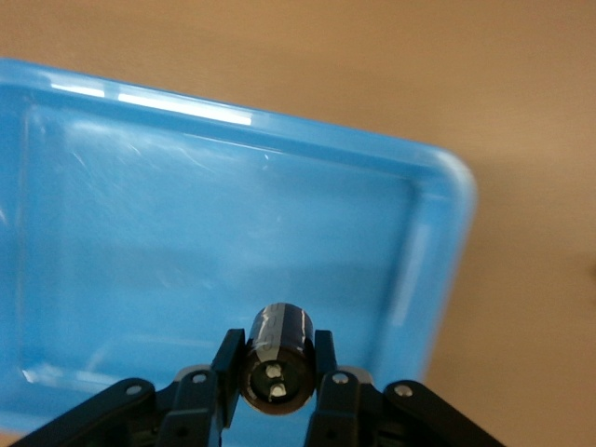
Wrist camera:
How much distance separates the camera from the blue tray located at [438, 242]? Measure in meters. 0.254 meters
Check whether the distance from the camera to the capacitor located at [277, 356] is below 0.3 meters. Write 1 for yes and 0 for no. 1
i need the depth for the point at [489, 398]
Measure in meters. 0.311 meters
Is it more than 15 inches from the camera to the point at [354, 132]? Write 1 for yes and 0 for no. 0
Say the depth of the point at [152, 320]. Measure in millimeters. 283 millimeters
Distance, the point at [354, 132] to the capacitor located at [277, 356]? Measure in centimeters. 14.8 centimeters
